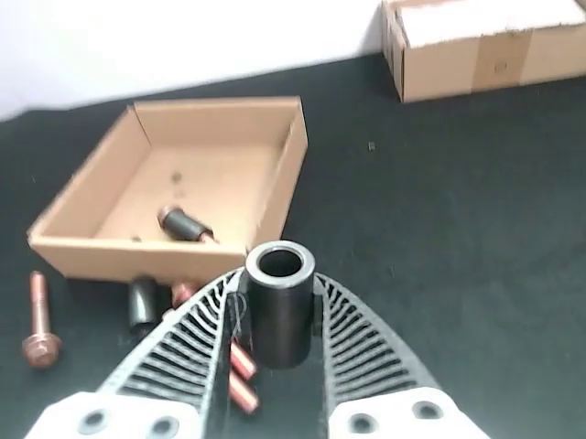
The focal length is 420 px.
Measure the width of the cardboard box from the image. Roughly 17 cm.
How far is the cardboard box located at (286, 175) located from the sleeve located at (279, 315)? Roughly 19 cm.
Which has the lower depth value, the cardboard box or the sleeve? The sleeve.
Tell me the distance from the viewpoint to the bench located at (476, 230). Roughly 26 cm.
